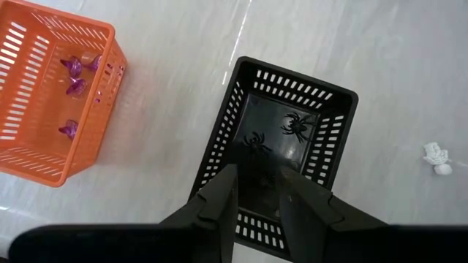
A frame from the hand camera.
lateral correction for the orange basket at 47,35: left
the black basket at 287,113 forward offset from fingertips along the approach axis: 152 millimetres
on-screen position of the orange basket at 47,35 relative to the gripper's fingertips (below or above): above
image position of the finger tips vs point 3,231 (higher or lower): higher
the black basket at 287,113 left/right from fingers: 45 millimetres to the right
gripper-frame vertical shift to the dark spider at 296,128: 26 millimetres down
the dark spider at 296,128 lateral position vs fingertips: 54 millimetres to the right
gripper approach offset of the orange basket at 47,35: 180 millimetres
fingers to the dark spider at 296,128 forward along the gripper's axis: 145 millimetres
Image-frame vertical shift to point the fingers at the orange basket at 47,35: up
